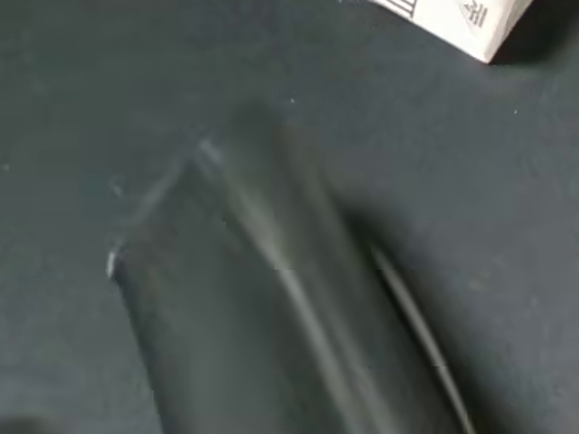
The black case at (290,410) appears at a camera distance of 23.5cm.
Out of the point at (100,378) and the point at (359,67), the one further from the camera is the point at (359,67).
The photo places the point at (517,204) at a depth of 26.7cm.
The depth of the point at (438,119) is 28.0cm.
